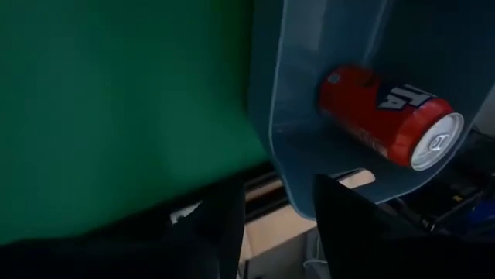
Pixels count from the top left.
i wonder if the red can at (404, 121) is wider than 4 centimeters
yes
If I'm looking through this camera, how far away is the red can at (404, 121)? No need to be exact.
In this image, the depth of the red can at (404, 121) is roughly 19 centimeters.
